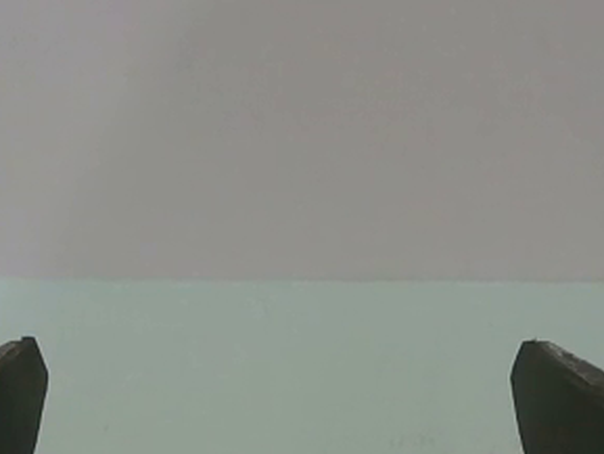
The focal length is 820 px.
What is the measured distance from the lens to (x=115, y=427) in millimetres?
643

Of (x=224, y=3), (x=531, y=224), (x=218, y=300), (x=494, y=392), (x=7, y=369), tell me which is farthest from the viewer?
(x=218, y=300)

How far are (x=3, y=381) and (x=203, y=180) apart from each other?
2.170 feet

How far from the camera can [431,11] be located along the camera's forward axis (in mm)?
675

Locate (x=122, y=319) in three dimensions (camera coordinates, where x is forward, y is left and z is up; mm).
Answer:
(783, 174, -89)

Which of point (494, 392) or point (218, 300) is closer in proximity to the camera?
point (494, 392)

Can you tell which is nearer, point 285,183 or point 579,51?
point 579,51

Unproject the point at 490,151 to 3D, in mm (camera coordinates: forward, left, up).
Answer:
(722, -164, 65)

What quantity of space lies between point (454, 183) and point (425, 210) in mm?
38

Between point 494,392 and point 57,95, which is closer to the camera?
point 494,392

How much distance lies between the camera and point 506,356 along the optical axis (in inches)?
26.67

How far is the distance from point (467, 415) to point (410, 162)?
0.774 ft

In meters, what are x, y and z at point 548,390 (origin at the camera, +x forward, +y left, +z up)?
(0.131, -0.040, -0.026)

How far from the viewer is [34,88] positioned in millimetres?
767

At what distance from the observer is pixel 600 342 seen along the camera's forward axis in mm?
682

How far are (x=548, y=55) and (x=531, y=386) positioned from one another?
1.915 ft

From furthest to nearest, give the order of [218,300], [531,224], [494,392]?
1. [218,300]
2. [531,224]
3. [494,392]

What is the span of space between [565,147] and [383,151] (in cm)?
15.6

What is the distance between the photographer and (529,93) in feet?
2.271

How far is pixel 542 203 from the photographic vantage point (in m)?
0.738

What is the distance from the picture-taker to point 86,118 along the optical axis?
773 millimetres

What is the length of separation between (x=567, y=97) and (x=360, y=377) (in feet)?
0.949

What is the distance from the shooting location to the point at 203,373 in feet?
2.283
